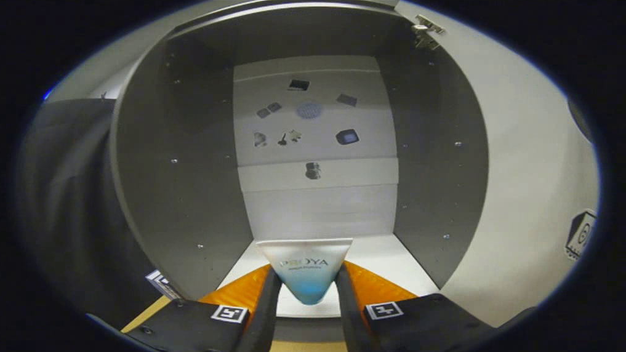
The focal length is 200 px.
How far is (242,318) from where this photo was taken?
6.0 cm

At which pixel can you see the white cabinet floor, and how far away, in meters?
[394,261], 0.342 meters

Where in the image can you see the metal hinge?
[423, 31]

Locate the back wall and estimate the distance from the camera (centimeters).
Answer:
(314, 200), 46.7 centimeters

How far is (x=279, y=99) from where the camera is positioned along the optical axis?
430 millimetres

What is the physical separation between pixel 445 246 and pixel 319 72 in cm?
46.4

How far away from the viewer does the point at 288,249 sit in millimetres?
118

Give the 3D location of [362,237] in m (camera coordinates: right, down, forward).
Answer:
(0.124, 0.172, 0.470)

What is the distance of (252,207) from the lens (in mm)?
477

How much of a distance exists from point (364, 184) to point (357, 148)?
9.8 centimetres

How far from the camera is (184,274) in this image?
0.683 feet

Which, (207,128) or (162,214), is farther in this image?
(207,128)

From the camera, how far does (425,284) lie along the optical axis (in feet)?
0.808

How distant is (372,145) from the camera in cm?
44.1

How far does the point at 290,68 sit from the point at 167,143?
33.7cm

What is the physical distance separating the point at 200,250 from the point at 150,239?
0.111m

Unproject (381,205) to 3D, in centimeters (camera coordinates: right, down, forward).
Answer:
(16.7, 7.9, 46.1)

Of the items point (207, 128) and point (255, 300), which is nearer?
point (255, 300)

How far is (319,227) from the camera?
480mm

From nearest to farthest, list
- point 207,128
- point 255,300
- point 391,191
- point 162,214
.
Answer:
1. point 255,300
2. point 162,214
3. point 207,128
4. point 391,191

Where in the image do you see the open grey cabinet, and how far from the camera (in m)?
[184,169], 0.257 m
